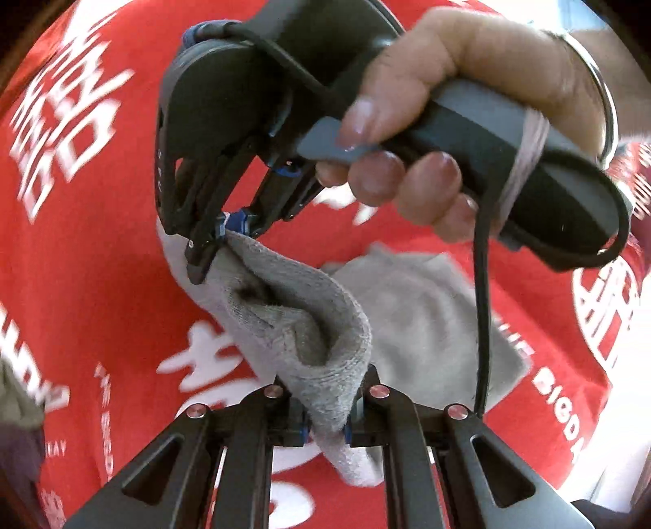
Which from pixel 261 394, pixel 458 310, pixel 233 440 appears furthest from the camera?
pixel 458 310

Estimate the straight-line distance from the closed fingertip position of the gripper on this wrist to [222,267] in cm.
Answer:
6.8

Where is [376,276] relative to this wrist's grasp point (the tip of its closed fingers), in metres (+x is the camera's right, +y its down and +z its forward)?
(0.060, -0.035, 0.182)

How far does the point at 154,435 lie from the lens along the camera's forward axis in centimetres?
22.2

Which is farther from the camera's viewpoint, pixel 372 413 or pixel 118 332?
pixel 118 332

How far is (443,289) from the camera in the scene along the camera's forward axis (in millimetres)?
266

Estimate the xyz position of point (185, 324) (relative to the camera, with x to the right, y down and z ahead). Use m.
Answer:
(-0.206, 0.069, 0.316)

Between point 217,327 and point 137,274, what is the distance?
0.135 metres

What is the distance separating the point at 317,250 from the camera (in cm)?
35.0

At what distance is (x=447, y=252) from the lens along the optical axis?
1.213ft

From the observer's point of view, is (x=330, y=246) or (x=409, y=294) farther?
(x=330, y=246)

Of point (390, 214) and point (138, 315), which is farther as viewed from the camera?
point (390, 214)

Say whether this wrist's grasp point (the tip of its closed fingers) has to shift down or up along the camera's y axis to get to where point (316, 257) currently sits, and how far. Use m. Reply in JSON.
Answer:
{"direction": "up", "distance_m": 0.062}

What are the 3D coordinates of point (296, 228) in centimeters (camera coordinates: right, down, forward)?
(-4.0, -6.2, 31.3)

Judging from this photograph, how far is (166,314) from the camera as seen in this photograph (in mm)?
292

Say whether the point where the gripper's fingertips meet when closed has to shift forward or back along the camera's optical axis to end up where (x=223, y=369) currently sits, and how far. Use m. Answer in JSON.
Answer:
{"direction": "forward", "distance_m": 0.152}

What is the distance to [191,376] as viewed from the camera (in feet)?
0.925

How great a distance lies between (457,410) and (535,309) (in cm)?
33.4

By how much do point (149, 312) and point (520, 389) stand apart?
46.9 centimetres

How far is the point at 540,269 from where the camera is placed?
31.4 cm

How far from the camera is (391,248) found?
0.387 m

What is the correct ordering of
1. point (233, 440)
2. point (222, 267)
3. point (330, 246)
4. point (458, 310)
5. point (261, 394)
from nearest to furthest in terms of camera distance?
point (233, 440) < point (261, 394) < point (222, 267) < point (458, 310) < point (330, 246)

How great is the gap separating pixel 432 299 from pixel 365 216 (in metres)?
0.156

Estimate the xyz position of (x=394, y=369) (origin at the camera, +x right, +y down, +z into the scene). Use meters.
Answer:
(0.058, 0.082, 0.208)

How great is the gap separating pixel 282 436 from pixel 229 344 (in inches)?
10.51

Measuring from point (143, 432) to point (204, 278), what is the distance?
0.970 feet

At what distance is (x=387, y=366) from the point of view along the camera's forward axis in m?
0.210
